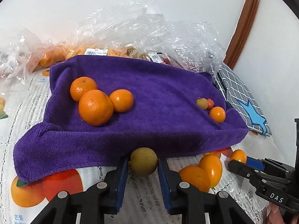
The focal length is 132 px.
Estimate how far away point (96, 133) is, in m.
0.108
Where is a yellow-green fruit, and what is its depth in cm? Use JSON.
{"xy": [144, 161], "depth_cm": 11.0}
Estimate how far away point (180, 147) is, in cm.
14.6
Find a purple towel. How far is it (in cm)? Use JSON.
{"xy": [145, 98], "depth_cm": 22.1}
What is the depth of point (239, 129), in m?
0.183
